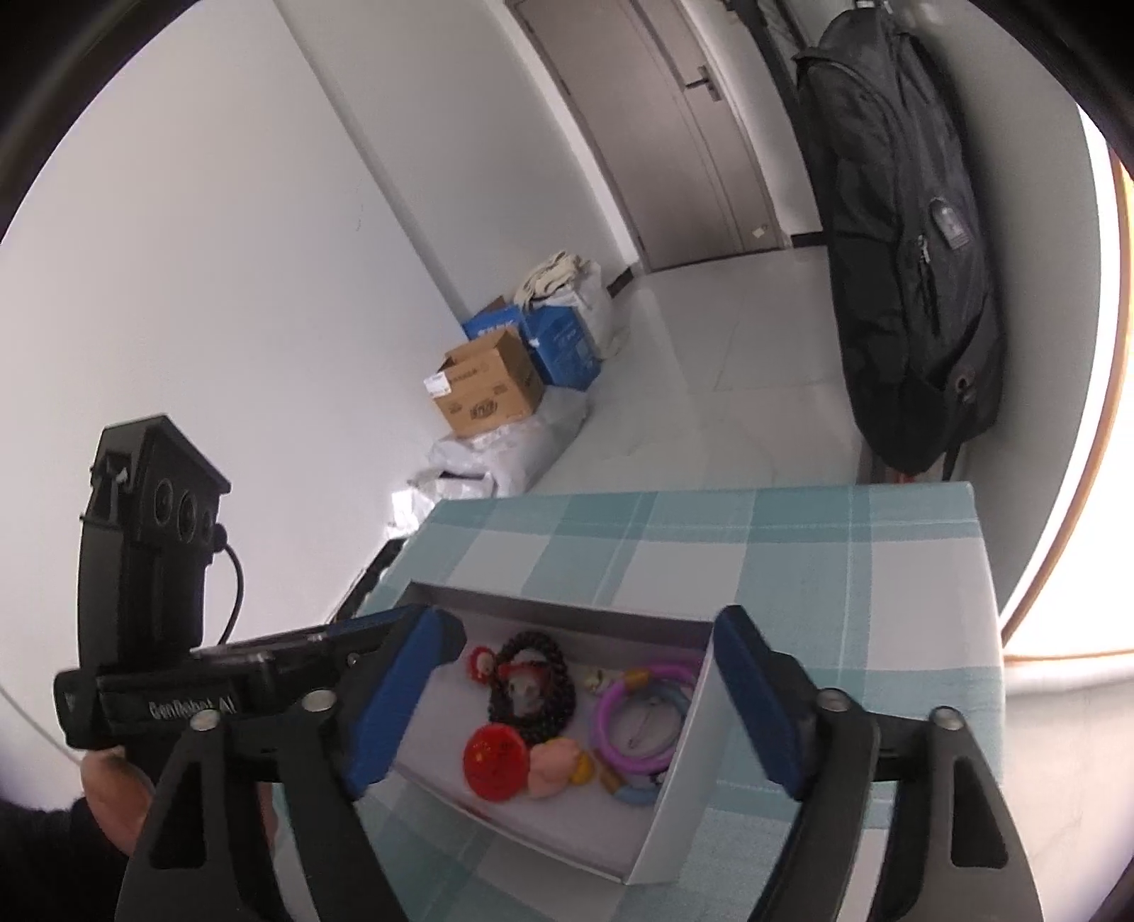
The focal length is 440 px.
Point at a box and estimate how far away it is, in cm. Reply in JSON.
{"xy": [486, 385], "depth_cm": 113.0}
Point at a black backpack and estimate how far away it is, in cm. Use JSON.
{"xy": [911, 276], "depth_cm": 23.1}
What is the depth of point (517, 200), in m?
1.54
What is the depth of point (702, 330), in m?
1.47
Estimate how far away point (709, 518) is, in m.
0.27
